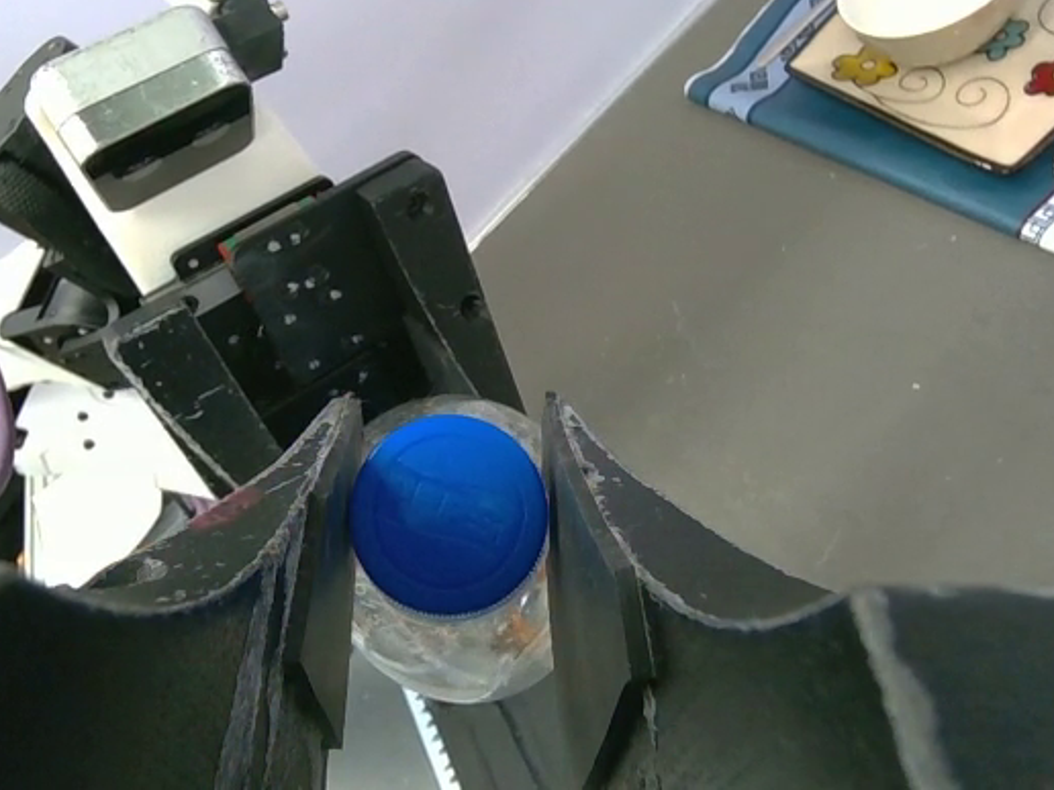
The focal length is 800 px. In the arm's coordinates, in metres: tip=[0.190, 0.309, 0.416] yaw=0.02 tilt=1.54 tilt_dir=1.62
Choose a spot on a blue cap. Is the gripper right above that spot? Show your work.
Blue cap: at (450, 503)
Where the gripper would land: (910, 735)
Gap right in the image: about 0.010 m (measured parallel to the ground, though from here the point appears left of the landing spot)
Gap up in the image: about -0.025 m (measured parallel to the ground, though from here the point appears above the landing spot)
Image right, in the arm's axes = (cos(yaw), sin(yaw)) = (cos(0.02), sin(0.02)) = (1.000, 0.020)
Image up, in the arm's axes = (-sin(yaw), cos(yaw)) = (-0.020, 1.000)
Move = gap right * image right + gap up * image up = 0.010 * (1.000, 0.020) + (-0.025) * (-0.020, 1.000) = (0.011, -0.025) m
Goal = tip + move = (0.190, 0.309) + (0.011, -0.025) = (0.201, 0.284) m
Length of the move = sqrt(0.011^2 + (-0.025)^2) = 0.027 m
Lined up (within 0.02 m)? 0.027 >= 0.02, so no
